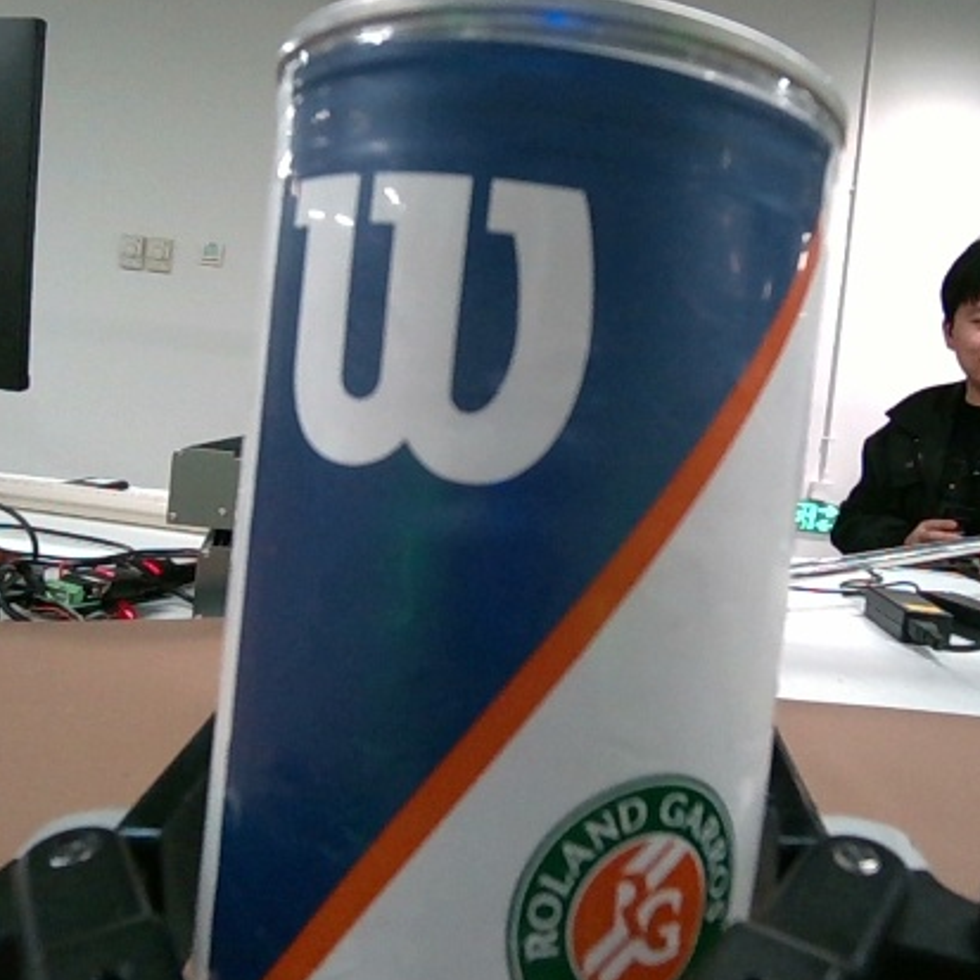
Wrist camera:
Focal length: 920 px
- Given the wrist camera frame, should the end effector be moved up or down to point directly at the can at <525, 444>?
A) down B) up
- B
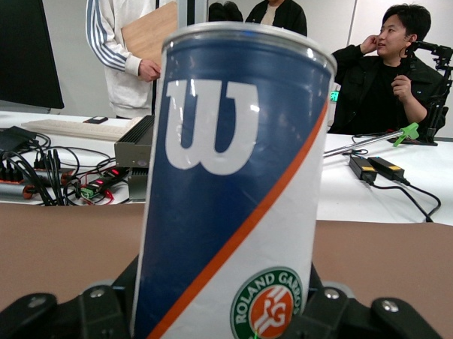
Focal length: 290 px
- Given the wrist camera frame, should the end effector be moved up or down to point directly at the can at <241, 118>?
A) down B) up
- B
